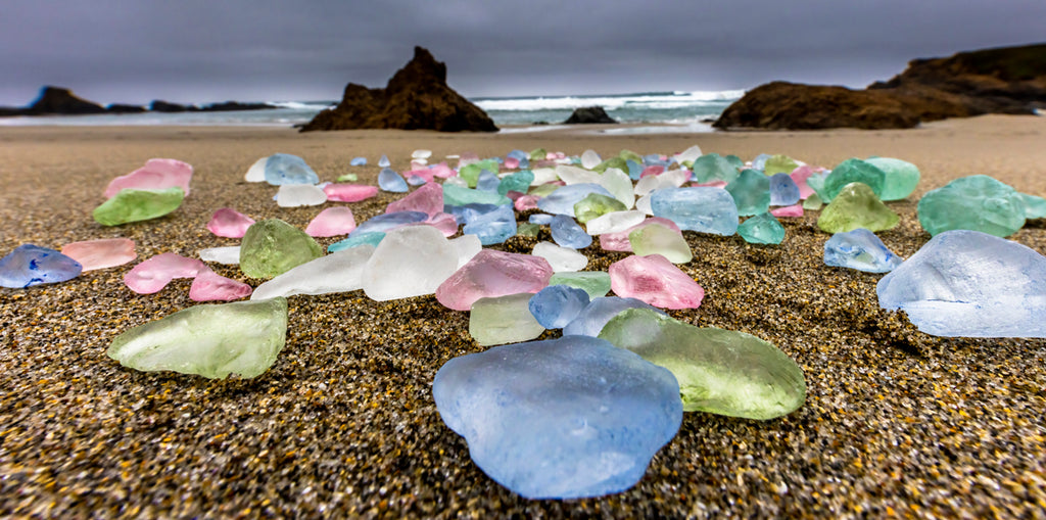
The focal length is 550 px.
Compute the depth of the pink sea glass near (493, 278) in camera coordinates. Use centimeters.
11.0 cm
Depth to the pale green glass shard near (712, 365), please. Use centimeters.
8.0 cm
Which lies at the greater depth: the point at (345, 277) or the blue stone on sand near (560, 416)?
The point at (345, 277)
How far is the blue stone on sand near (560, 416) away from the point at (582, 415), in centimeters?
0.3 cm
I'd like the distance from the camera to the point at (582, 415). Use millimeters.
68 mm
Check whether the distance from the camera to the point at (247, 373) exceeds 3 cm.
Yes
